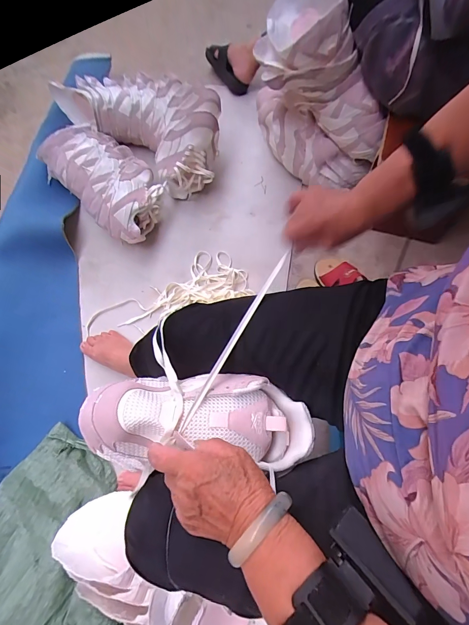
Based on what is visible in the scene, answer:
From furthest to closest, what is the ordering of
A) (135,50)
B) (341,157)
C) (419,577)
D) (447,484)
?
(135,50) > (341,157) > (419,577) > (447,484)

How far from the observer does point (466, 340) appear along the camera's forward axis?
205 mm

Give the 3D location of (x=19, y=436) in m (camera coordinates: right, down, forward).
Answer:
(-0.480, 0.276, 0.730)

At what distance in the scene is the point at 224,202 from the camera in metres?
0.894

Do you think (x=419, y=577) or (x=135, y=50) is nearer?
(x=419, y=577)

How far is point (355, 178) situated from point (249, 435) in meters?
0.736

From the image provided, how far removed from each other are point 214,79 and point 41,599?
4.358ft

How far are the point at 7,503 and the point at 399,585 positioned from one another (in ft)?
2.391

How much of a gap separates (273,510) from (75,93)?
1.044 metres

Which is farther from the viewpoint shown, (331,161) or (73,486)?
(331,161)

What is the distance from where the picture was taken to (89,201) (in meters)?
0.791

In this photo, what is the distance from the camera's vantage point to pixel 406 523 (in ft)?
0.834

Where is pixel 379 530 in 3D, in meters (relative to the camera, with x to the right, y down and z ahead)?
(0.126, 0.190, 0.283)

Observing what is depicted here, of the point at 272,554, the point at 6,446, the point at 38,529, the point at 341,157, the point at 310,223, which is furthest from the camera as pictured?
the point at 341,157

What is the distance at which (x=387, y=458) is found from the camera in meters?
0.274

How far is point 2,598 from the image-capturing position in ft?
1.836

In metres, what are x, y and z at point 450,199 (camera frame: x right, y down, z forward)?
(0.237, -0.124, 0.358)

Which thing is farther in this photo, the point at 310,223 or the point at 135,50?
the point at 135,50

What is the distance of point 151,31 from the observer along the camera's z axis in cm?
100.6

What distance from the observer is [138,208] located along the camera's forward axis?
2.542ft

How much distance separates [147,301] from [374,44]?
0.725 meters

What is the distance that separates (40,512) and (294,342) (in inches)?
24.73

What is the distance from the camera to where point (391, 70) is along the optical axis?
65.3 cm
